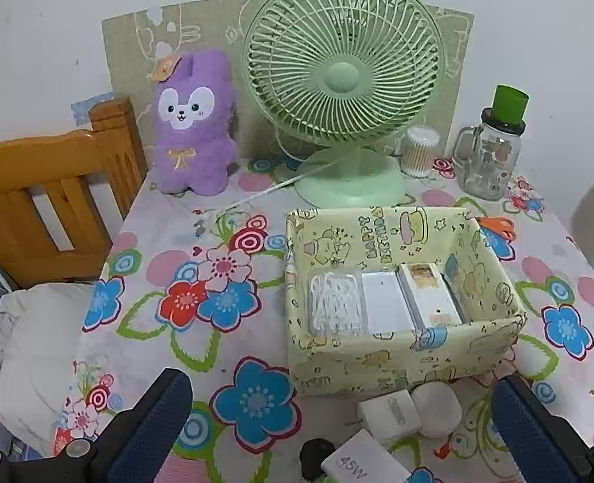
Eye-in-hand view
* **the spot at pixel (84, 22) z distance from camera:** 44.3 cm
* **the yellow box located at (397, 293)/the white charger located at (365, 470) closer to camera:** the white charger
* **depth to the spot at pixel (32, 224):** 67.4 cm
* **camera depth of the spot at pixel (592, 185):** 70.0 cm
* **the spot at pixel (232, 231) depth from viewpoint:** 49.6 cm
